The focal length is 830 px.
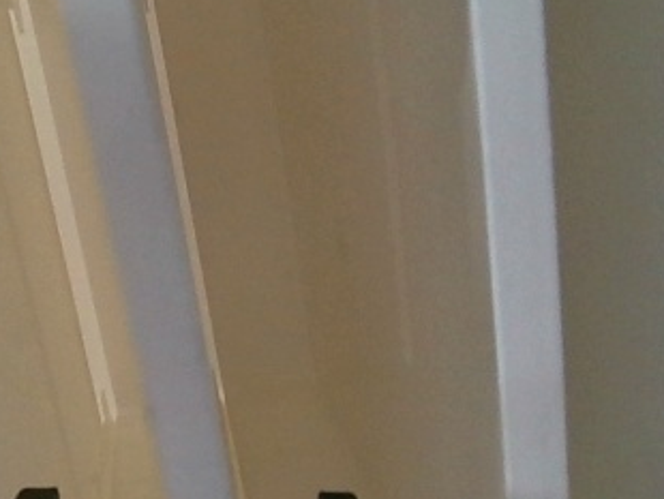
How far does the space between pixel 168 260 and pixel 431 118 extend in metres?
0.07

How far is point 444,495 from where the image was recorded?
0.22 m

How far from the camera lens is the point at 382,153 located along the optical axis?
0.23 metres

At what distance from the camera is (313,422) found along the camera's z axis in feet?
1.54

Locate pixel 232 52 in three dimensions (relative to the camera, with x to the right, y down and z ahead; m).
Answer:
(-0.054, -0.105, 0.440)

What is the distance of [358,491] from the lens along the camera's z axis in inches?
15.45

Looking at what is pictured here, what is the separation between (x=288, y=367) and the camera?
49.9cm

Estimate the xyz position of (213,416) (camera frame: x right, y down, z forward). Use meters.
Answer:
(-0.022, 0.030, 0.148)

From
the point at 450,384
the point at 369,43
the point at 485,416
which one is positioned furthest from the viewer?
the point at 369,43

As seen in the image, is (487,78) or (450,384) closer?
(487,78)

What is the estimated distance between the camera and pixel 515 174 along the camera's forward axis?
0.15 metres

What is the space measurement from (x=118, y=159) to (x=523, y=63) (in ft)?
0.23

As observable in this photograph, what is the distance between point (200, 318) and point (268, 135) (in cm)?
32.2

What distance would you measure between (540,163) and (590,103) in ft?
0.36

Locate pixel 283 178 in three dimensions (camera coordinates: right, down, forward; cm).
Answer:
(-2.7, -3.9, 46.0)

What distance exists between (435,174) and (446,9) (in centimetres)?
3.7

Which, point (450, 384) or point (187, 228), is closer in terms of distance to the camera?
point (187, 228)

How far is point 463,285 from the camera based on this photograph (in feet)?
0.57

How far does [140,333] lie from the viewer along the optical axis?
14.2cm

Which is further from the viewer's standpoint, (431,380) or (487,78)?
(431,380)

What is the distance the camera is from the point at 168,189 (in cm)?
13.6

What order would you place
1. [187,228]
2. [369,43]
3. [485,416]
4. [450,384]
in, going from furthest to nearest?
[369,43]
[450,384]
[485,416]
[187,228]
